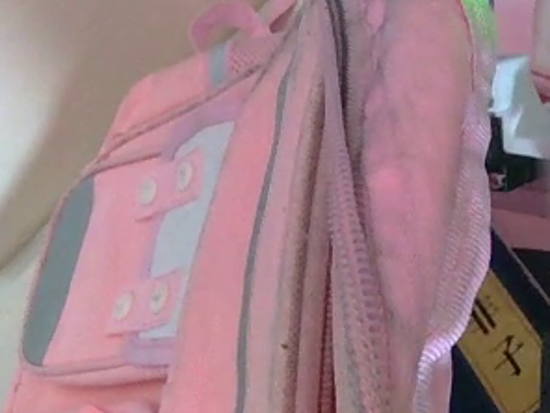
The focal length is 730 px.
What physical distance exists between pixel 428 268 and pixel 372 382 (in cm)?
2.4

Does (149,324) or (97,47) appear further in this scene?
(97,47)

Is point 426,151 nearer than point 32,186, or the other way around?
point 426,151

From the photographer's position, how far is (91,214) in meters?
0.412

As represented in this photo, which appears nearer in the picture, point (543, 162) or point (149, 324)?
point (543, 162)

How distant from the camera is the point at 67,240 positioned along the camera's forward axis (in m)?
0.415

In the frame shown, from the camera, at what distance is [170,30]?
1.719 feet

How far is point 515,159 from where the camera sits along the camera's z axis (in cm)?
20.6

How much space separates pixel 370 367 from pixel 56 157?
0.475 metres

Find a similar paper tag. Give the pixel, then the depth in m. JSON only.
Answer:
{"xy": [511, 350], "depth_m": 0.272}

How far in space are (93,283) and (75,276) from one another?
18 millimetres

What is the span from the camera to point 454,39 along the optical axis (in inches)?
5.00

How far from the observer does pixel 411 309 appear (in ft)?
0.329

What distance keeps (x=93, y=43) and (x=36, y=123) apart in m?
0.066

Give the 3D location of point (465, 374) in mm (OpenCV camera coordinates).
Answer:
(74, 65, 278)

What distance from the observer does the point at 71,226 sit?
1.373ft

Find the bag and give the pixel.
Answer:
(192, 304)

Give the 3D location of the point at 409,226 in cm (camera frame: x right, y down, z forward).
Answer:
(2.0, 0.3, 10.7)

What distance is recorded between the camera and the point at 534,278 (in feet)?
0.923
